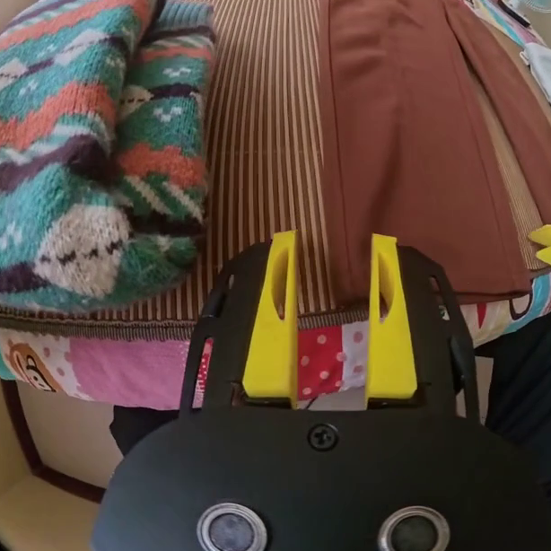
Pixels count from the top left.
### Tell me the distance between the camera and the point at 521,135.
29.9 centimetres

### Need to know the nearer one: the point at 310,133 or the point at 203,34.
the point at 203,34

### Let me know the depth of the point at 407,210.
24.3 centimetres

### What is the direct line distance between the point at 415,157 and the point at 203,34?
27.8 centimetres

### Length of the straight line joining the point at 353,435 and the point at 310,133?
27.8 centimetres

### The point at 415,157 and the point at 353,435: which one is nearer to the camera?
the point at 353,435

